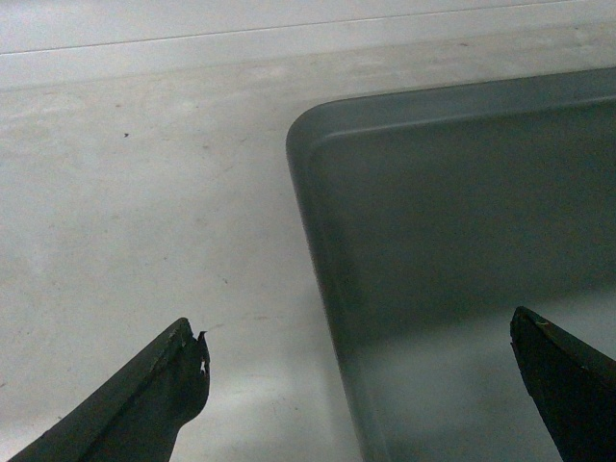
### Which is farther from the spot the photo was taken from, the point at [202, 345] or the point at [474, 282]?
point at [474, 282]

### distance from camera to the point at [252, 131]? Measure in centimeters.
22.7

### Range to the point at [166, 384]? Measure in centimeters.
8.2

